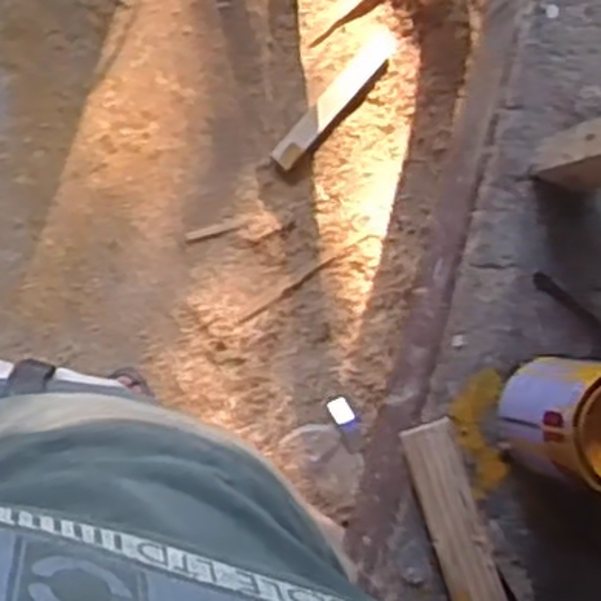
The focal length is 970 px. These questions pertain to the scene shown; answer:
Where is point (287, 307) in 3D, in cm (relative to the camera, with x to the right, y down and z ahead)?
(-2.5, 1.2, 170.5)

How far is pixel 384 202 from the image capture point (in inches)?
68.41

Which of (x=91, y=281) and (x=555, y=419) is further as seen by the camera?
(x=91, y=281)

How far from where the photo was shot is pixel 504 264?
92.5cm

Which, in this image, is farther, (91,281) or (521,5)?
(91,281)

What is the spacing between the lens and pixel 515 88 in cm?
93.5

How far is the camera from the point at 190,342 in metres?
1.644

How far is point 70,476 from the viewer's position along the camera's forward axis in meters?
0.427

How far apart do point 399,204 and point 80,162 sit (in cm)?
56.6

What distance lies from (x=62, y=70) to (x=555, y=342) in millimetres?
988

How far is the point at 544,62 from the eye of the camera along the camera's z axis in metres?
0.947

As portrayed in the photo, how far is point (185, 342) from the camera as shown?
1645 millimetres

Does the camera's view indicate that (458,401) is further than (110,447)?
Yes

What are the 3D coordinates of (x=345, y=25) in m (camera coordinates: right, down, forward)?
(0.079, -0.489, 1.734)

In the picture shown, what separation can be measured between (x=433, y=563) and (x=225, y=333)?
793mm

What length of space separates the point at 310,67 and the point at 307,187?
220mm

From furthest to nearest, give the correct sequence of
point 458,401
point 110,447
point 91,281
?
point 91,281 > point 458,401 > point 110,447

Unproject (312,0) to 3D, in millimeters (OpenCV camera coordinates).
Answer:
(19, -532, 1729)

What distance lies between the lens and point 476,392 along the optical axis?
3.026ft

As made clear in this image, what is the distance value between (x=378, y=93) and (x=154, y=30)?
0.410 metres

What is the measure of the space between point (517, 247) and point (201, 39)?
3.017 feet

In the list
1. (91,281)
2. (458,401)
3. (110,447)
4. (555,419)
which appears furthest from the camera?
(91,281)

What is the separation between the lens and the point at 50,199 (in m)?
1.586
